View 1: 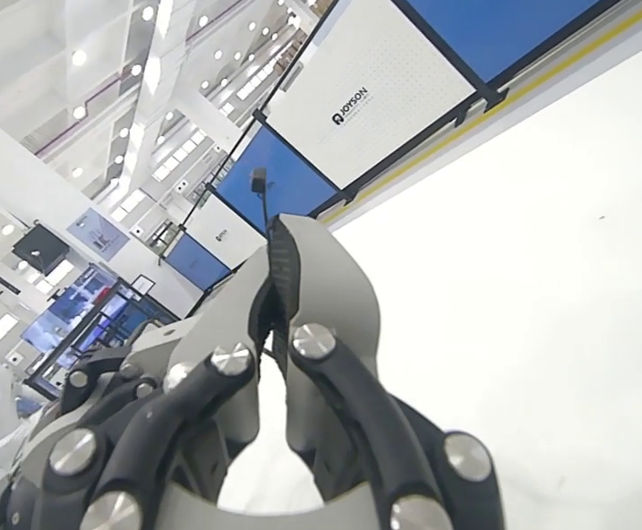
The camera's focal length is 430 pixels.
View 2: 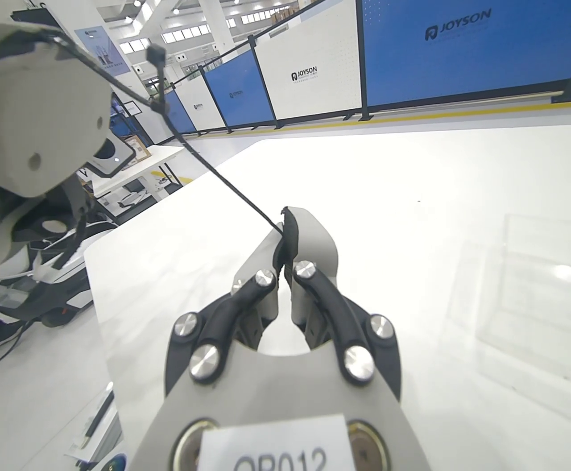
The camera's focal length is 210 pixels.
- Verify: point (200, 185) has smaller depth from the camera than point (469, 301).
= No.
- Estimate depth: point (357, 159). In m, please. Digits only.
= 0.39
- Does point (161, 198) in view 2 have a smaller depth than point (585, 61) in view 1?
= Yes.
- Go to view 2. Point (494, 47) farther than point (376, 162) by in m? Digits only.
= 1.04
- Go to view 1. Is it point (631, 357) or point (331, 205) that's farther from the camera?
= point (331, 205)
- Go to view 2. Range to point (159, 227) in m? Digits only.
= 0.42
